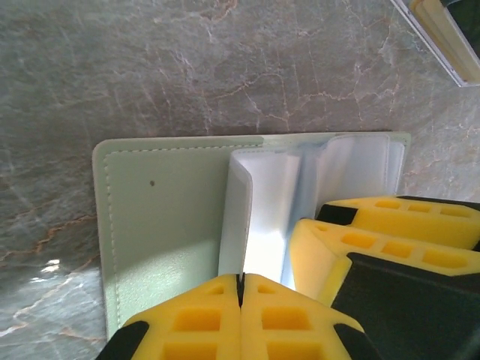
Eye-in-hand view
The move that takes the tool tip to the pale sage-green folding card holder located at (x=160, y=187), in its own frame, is twenty-six millimetres to the left, twenty-eight millimetres up and seventeen millimetres forward.
